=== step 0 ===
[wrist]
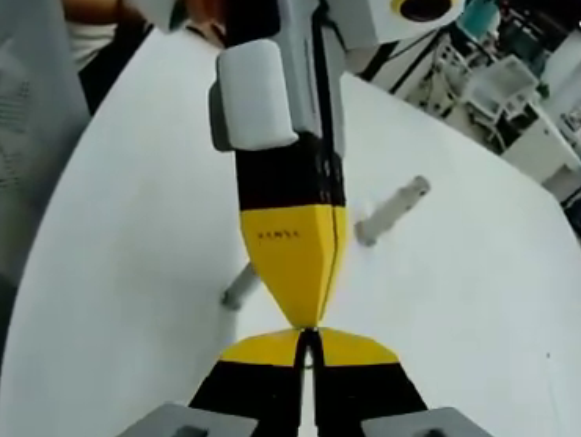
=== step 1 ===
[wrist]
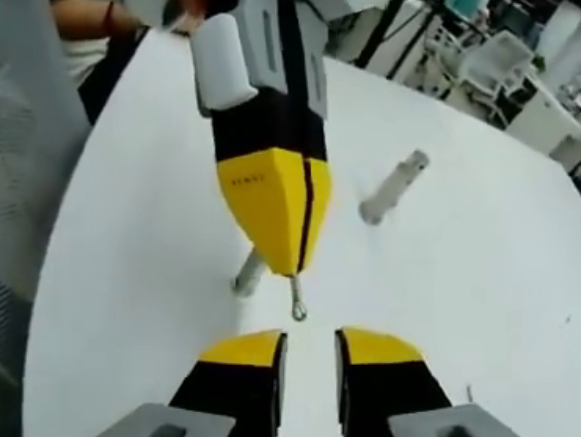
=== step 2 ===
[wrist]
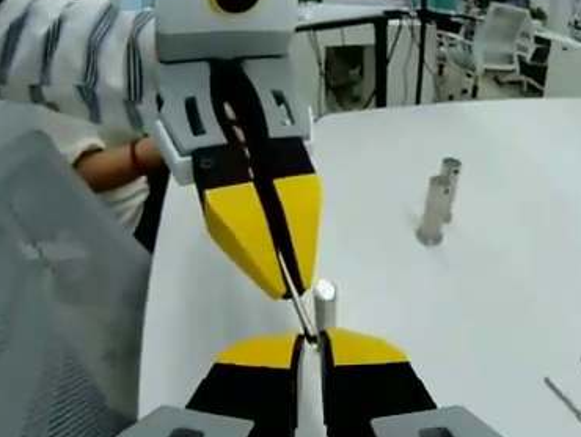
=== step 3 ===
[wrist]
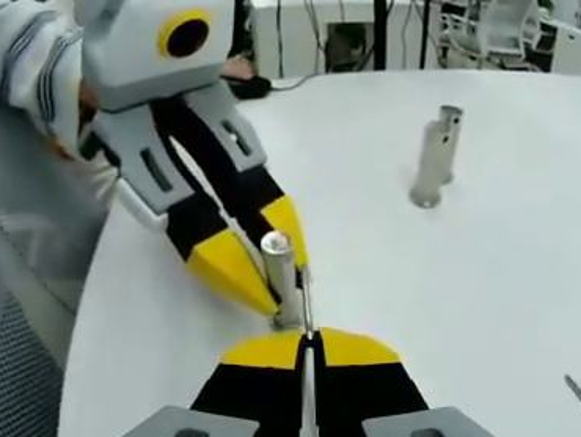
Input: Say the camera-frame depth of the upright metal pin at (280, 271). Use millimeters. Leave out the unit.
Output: 142
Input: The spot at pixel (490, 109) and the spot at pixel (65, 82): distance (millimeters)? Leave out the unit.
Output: 479
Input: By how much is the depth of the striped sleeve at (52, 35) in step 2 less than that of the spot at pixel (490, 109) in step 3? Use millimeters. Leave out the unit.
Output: 189
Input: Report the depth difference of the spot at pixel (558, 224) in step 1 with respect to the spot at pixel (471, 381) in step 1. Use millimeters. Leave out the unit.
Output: 282
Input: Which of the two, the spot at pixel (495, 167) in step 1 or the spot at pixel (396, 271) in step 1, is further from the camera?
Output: spot at pixel (495, 167) in step 1
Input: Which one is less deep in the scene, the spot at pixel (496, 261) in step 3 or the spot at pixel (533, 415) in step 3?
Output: spot at pixel (533, 415) in step 3
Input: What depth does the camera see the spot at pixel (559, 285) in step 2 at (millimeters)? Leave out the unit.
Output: 226
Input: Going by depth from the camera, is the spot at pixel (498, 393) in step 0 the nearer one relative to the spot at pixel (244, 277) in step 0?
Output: no
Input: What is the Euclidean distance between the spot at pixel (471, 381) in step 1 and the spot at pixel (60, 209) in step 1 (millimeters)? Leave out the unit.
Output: 353
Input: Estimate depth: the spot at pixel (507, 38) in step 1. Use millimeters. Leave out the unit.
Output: 1598
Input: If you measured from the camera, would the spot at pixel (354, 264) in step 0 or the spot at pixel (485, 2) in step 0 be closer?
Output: spot at pixel (354, 264) in step 0
